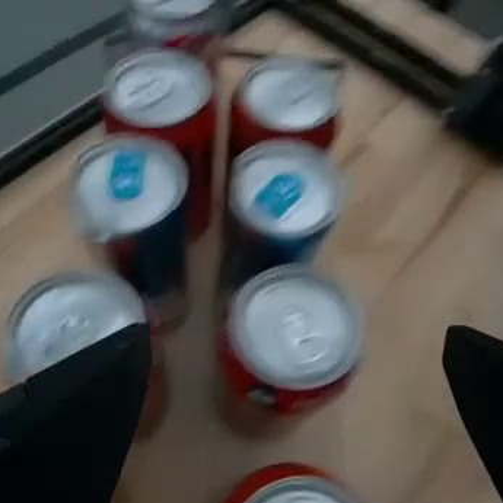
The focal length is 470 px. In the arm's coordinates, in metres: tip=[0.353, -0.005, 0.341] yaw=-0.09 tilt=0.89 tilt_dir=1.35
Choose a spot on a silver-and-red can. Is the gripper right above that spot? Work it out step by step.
Silver-and-red can: at (289, 347)
Where the gripper would land: (225, 465)
Gap right in the image ≈ 0.014 m
Gap up in the image ≈ 0.030 m
Image right, in the arm's axes = (cos(yaw), sin(yaw)) = (cos(-0.09), sin(-0.09)) = (0.996, -0.090)
Image up, in the arm's axes = (-sin(yaw), cos(yaw)) = (0.090, 0.996)
Move = gap right × image right + gap up × image up = 0.014 × (0.996, -0.090) + 0.030 × (0.090, 0.996) = (0.017, 0.029) m
New position = tip + move = (0.353, -0.005) + (0.017, 0.029) = (0.370, 0.024) m
Distance to move = √(0.017² + 0.029²) = 0.034 m
Lined up (within 0.02 m)? 0.034 ≥ 0.02, so no
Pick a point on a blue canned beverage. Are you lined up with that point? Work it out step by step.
Blue canned beverage: at (130, 169)
Where the gripper would land: (225, 465)
Gap right in the image ≈ -0.058 m
Gap up in the image ≈ 0.104 m
Image right, in the arm's axes = (cos(yaw), sin(yaw)) = (cos(-0.09), sin(-0.09)) = (0.996, -0.090)
Image up, in the arm's axes = (-sin(yaw), cos(yaw)) = (0.090, 0.996)
Move = gap right × image right + gap up × image up = -0.058 × (0.996, -0.090) + 0.104 × (0.090, 0.996) = (-0.048, 0.109) m
New position = tip + move = (0.353, -0.005) + (-0.048, 0.109) = (0.305, 0.104) m
Distance to move = √((-0.048)² + 0.109²) = 0.119 m
Lined up (within 0.02 m)? 0.119 ≥ 0.02, so no
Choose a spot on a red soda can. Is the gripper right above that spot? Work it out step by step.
Red soda can: at (286, 96)
Where the gripper would land: (225, 465)
Gap right in the image ≈ 0.016 m
Gap up in the image ≈ 0.170 m
Image right, in the arm's axes = (cos(yaw), sin(yaw)) = (cos(-0.09), sin(-0.09)) = (0.996, -0.090)
Image up, in the arm's axes = (-sin(yaw), cos(yaw)) = (0.090, 0.996)
Move = gap right × image right + gap up × image up = 0.016 × (0.996, -0.090) + 0.170 × (0.090, 0.996) = (0.031, 0.168) m
New position = tip + move = (0.353, -0.005) + (0.031, 0.168) = (0.384, 0.163) m
Distance to move = √(0.031² + 0.168²) = 0.171 m
Lined up (within 0.02 m)? 0.171 ≥ 0.02, so no
